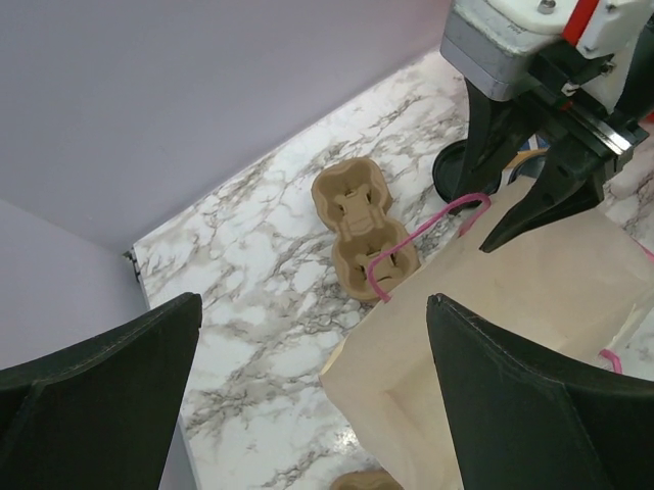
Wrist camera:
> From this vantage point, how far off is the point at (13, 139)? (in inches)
20.2 inches
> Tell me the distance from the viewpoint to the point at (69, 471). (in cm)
7.5 centimetres
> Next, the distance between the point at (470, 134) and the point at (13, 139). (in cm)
56.6 centimetres
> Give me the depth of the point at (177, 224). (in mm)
734 millimetres
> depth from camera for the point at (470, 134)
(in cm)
25.2 centimetres
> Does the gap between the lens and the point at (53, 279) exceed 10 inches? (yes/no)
yes
